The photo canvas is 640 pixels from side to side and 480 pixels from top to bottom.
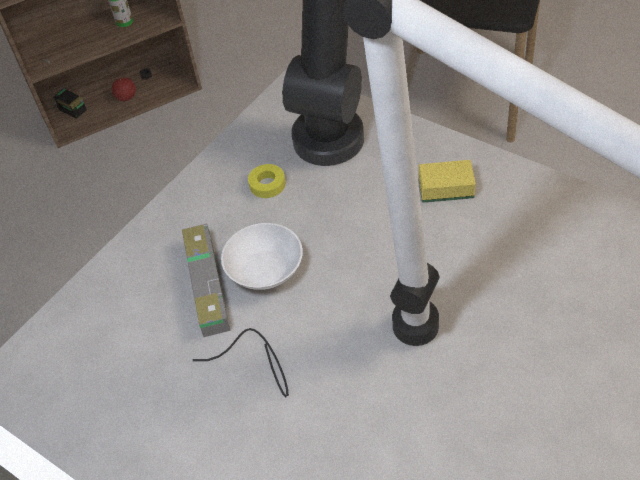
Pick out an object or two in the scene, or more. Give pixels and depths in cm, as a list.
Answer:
- bowl (262, 256): 143.8 cm

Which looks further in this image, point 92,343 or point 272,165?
point 272,165

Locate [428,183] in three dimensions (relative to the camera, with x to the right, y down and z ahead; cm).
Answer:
(17.9, -9.3, 146.1)

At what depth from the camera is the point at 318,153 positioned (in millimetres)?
1535

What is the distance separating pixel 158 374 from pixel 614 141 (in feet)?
2.572

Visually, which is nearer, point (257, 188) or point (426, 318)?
point (426, 318)

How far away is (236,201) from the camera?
1526 millimetres

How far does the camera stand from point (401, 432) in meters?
1.221

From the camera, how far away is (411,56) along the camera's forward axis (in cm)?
315.6

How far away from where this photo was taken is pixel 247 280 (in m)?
1.407

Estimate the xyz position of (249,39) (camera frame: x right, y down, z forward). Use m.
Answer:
(-0.263, -0.749, 3.305)

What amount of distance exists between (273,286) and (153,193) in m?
1.567

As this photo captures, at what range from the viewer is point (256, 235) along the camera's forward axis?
1.443m

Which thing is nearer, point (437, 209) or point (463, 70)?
point (463, 70)

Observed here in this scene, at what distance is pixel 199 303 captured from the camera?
135.0cm

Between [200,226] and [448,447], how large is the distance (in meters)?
0.540

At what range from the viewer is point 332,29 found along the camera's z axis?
141.0 centimetres

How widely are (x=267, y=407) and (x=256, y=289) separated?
19.5 centimetres
